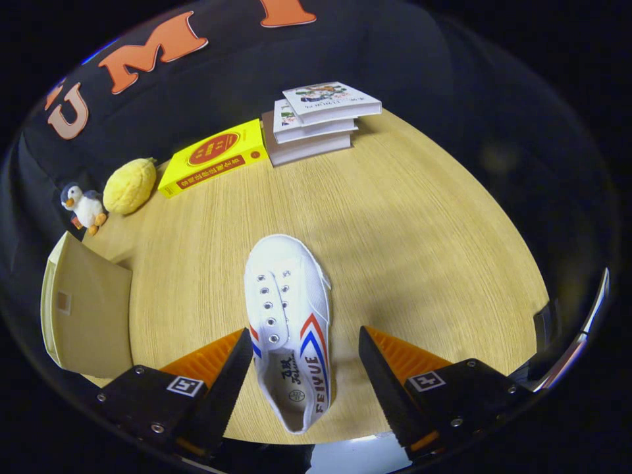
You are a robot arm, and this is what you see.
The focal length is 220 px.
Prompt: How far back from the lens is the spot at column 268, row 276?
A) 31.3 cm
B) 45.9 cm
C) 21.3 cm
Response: C

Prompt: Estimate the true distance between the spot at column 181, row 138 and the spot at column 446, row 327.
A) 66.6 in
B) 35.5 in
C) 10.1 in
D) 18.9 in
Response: B

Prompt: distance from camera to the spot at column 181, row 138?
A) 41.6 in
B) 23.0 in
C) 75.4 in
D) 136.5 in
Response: B

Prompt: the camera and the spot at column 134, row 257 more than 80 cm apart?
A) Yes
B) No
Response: B

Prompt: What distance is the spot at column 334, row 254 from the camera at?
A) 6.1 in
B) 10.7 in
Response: B

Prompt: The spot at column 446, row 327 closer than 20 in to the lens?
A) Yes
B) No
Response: A

